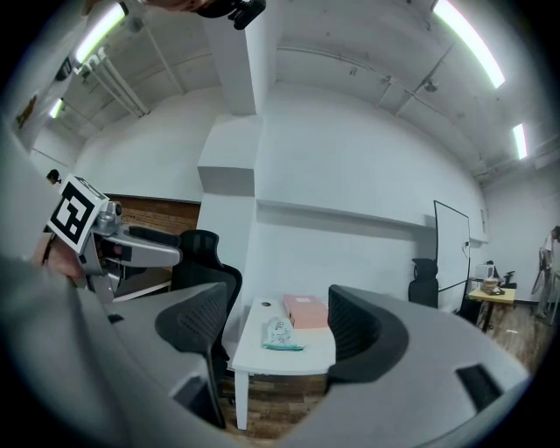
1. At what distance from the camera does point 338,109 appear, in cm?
Roughly 112.5 centimeters.
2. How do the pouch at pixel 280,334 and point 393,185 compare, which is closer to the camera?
Should be the pouch at pixel 280,334.
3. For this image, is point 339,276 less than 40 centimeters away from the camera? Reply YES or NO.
NO
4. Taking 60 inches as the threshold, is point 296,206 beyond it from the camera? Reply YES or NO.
NO
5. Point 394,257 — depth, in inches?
41.4 inches from the camera.
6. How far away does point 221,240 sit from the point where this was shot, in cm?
Roughly 84.1 centimeters from the viewpoint.
